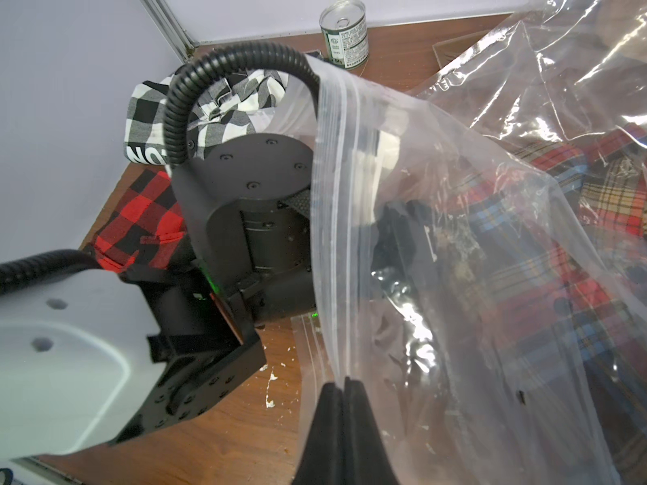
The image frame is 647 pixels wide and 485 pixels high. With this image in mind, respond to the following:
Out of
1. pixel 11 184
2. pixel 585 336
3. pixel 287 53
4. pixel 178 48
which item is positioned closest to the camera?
pixel 287 53

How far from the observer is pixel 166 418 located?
0.149 m

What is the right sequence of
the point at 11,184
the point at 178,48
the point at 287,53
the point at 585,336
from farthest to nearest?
the point at 178,48 > the point at 11,184 > the point at 585,336 > the point at 287,53

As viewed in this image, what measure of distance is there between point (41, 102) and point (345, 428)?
669 mm

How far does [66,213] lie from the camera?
0.501m

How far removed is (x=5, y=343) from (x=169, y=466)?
29.1 cm

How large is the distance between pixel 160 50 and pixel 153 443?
2.400 ft

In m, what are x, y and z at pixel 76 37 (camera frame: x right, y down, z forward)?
(-0.445, -0.344, 0.494)

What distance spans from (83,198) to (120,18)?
1.142ft

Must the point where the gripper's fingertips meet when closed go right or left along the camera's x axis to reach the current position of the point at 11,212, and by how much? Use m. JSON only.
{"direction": "left", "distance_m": 0.499}

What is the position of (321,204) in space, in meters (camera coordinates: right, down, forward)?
(-0.001, -0.014, 0.107)

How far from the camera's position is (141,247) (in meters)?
0.462

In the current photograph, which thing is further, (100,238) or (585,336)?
(100,238)

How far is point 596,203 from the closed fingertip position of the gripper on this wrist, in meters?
0.338

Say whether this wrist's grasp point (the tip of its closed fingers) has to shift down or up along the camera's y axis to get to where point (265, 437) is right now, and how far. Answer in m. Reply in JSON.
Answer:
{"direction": "down", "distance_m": 0.139}

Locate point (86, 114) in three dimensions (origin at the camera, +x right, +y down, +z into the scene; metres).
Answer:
(-0.446, -0.224, 0.516)

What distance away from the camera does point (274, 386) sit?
0.307 meters

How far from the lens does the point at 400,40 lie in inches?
20.96

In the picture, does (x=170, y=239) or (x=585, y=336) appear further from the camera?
(x=170, y=239)

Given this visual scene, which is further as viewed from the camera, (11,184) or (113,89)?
(113,89)

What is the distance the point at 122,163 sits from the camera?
1.898ft

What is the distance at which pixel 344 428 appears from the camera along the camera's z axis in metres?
0.069

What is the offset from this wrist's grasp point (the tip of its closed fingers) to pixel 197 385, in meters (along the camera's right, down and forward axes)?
(-0.072, 0.023, 0.056)

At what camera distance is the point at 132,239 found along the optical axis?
0.477m

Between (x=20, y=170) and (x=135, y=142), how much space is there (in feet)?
0.574

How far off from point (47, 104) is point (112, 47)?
0.170 metres

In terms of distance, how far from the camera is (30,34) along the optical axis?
0.444 meters
